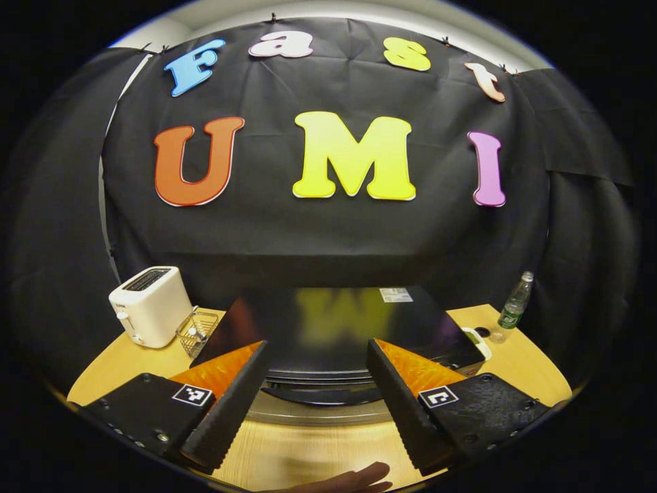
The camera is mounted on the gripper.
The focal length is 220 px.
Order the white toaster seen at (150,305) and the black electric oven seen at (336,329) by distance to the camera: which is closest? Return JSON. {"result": "black electric oven"}
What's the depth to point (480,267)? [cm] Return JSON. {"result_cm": 60.1}
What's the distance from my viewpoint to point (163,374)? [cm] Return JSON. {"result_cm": 26.4}
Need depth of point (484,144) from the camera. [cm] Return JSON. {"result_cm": 49.1}
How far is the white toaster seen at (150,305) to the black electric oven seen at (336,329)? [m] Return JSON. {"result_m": 0.375}
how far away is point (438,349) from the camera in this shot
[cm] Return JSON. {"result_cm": 18.6}
